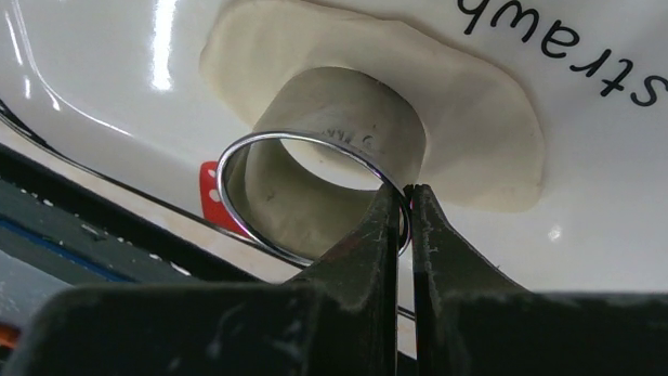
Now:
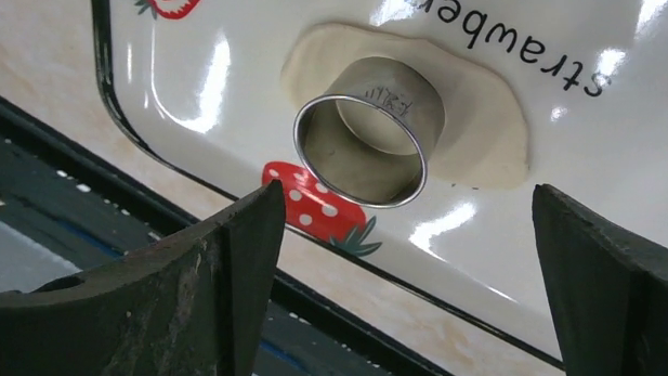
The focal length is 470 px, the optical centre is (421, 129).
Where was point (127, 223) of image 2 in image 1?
[53, 214]
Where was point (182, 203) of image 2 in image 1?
[112, 198]
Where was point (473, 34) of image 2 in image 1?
[473, 14]
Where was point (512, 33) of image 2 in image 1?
[532, 14]
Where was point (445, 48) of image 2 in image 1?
[431, 33]
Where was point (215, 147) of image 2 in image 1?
[135, 143]
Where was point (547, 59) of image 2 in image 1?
[581, 53]
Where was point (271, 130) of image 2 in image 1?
[202, 124]
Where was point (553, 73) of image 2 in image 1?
[588, 72]
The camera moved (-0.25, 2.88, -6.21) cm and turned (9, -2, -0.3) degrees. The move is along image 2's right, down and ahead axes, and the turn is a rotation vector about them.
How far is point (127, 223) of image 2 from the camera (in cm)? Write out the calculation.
In image 1: (53, 214)
Lens distortion: small
Corrected for the turn = (53, 214) rotated by (-9, 2, 0.3) degrees = (64, 288)
Shift in y = 288 - 223 = 65 px
Pixels from centre = 288 - 129 = 159 px
Depth = (focal length × move down - pixels from centre × move ahead) / shift = (470 × 2.88 - 159 × (-6.21)) / 65 = (1353.6 - (-987.39)) / 65 = 2340.99 / 65 = 36.0 cm
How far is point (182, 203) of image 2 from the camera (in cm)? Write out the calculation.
In image 1: (112, 198)
Lens distortion: small
Corrected for the turn = (112, 198) rotated by (-9, 2, 0.3) degrees = (124, 272)
Shift in y = 272 - 203 = 69 px
Pixels from centre = 272 - 129 = 143 px
Depth = (focal length × move down - pixels from centre × move ahead) / shift = (470 × 2.88 - 143 × (-6.21)) / 69 = (1353.6 - (-888.03)) / 69 = 2241.63 / 69 = 32.5 cm
